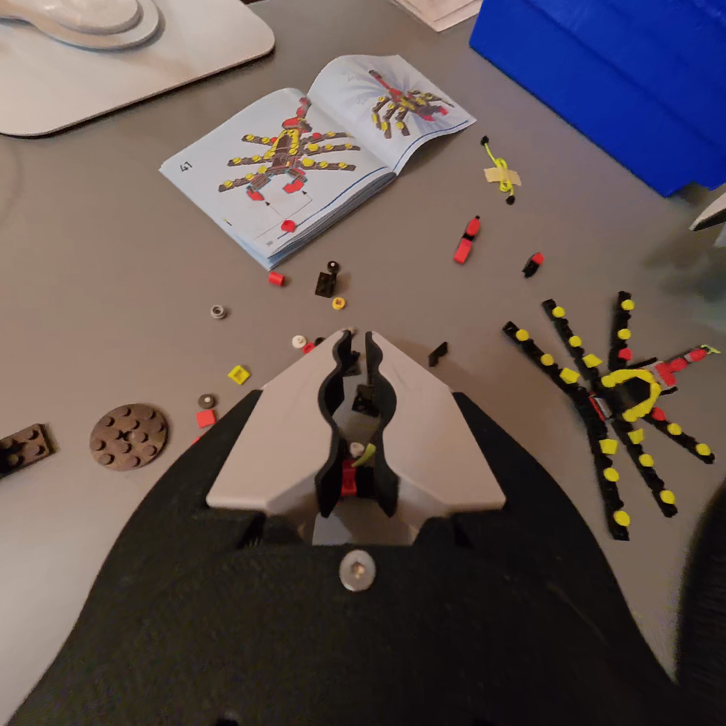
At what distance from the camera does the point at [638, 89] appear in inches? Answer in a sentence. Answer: Along the camera's viewing axis, the point at [638, 89] is 10.6 in out.
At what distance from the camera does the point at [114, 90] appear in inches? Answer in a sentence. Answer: Along the camera's viewing axis, the point at [114, 90] is 8.2 in out.
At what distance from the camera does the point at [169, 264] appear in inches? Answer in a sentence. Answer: Along the camera's viewing axis, the point at [169, 264] is 7.2 in out.
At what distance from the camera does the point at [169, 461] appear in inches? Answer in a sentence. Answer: Along the camera's viewing axis, the point at [169, 461] is 6.0 in out.
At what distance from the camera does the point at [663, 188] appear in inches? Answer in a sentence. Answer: Along the camera's viewing axis, the point at [663, 188] is 12.1 in out.
